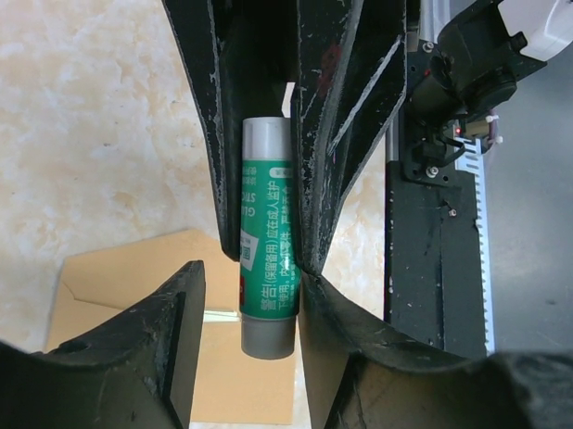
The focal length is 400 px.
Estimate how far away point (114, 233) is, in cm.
36.9
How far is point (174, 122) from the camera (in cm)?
41.2
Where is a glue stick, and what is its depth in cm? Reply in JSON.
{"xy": [269, 271], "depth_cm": 12.0}
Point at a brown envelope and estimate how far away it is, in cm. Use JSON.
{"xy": [111, 277], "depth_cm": 35.7}
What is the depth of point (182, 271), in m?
0.132
